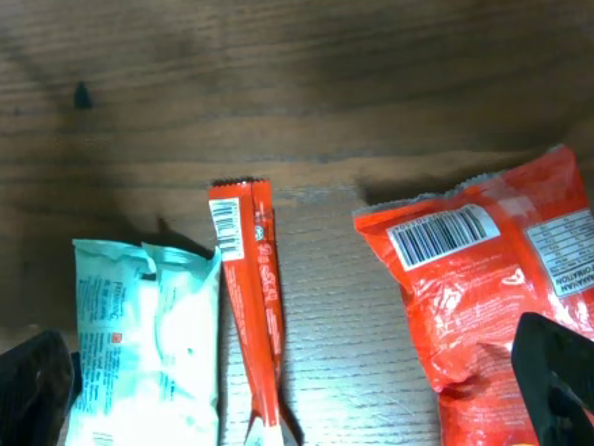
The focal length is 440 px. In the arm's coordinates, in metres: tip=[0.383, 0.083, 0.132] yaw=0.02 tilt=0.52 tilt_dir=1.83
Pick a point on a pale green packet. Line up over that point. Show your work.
Pale green packet: pixel (147, 285)
Where the gripper would land: (317, 286)
Offset right in the image ≈ -0.085 m
Offset up in the image ≈ 0.001 m
Image right, in the arm's axes = (cos(yaw), sin(yaw)) = (cos(0.02), sin(0.02)) = (1.000, 0.020)
Image up, in the arm's axes = (-sin(yaw), cos(yaw)) = (-0.020, 1.000)
Move = offset right · image right + offset up · image up = -0.085 · (1.000, 0.020) + 0.001 · (-0.020, 1.000) = (-0.085, -0.001) m
Goal = tip + move = (0.383, 0.083) + (-0.085, -0.001) = (0.298, 0.082) m
Distance to move = √((-0.085)² + (-0.001)²) = 0.085 m
Lined up already (within 0.02 m)? 0.085 ≥ 0.02, so no
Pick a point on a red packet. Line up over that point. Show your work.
Red packet: pixel (240, 199)
Where the gripper would land: (317, 286)
Offset right in the image ≈ -0.040 m
Offset up in the image ≈ 0.046 m
Image right, in the arm's axes = (cos(yaw), sin(yaw)) = (cos(0.02), sin(0.02)) = (1.000, 0.020)
Image up, in the arm's axes = (-sin(yaw), cos(yaw)) = (-0.020, 1.000)
Move = offset right · image right + offset up · image up = -0.040 · (1.000, 0.020) + 0.046 · (-0.020, 1.000) = (-0.041, 0.045) m
Goal = tip + move = (0.383, 0.083) + (-0.041, 0.045) = (0.342, 0.128) m
Distance to move = √((-0.041)² + 0.045²) = 0.061 m
Lined up already (within 0.02 m)? 0.061 ≥ 0.02, so no
